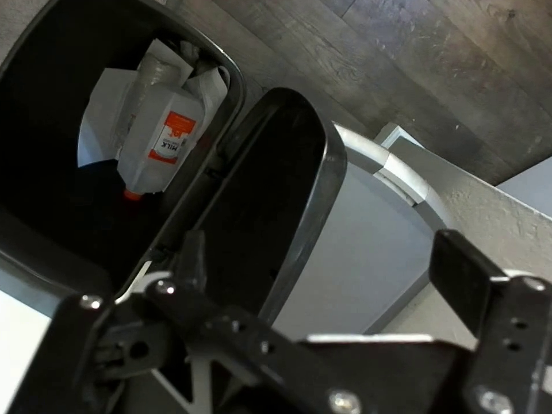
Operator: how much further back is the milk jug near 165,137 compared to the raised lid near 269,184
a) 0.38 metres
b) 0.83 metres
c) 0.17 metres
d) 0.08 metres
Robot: a
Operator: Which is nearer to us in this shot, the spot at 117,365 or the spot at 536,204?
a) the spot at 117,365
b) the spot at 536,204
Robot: a
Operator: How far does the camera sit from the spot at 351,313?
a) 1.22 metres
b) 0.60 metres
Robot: b
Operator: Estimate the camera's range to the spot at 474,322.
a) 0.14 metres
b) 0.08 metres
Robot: a
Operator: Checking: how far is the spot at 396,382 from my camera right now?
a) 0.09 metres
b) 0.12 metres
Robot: a
